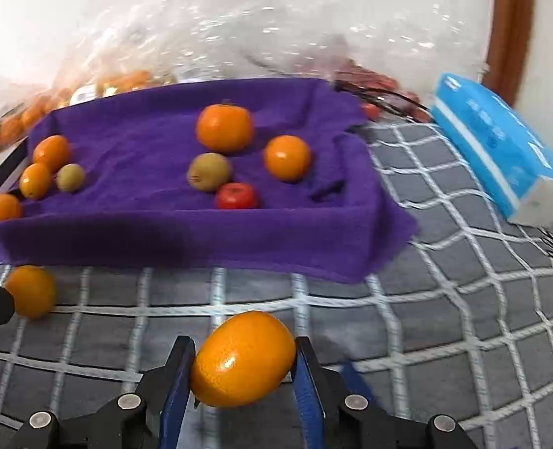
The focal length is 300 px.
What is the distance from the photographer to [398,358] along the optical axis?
122 millimetres

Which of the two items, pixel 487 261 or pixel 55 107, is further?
pixel 55 107

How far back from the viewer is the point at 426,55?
1.064 ft

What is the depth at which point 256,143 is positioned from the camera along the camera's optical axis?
0.25 meters

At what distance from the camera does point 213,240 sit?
0.492 feet

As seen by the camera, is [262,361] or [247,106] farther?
[247,106]

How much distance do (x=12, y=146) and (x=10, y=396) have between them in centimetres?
39.1

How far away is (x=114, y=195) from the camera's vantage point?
205mm

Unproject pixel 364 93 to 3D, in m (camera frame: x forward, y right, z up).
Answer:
(0.305, 0.099, 0.147)

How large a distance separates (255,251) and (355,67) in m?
0.30

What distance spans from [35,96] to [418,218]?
0.54m

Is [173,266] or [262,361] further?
[173,266]

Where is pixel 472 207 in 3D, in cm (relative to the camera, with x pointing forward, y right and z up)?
(19.2, 14.6, 1.8)

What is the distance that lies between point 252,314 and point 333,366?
0.157ft

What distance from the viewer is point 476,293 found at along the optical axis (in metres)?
0.14

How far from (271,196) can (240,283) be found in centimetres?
6.8

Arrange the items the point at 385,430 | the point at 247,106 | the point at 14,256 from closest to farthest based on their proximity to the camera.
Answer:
the point at 385,430 < the point at 14,256 < the point at 247,106

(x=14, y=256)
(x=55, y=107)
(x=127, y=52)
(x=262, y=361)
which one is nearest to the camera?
(x=262, y=361)

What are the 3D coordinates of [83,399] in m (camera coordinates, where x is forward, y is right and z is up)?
(0.105, -0.092, -0.082)

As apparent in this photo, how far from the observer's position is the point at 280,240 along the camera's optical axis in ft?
0.49

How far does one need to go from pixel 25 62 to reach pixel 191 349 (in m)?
0.58

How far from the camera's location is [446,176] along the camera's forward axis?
22.0cm

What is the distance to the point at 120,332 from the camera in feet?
0.44
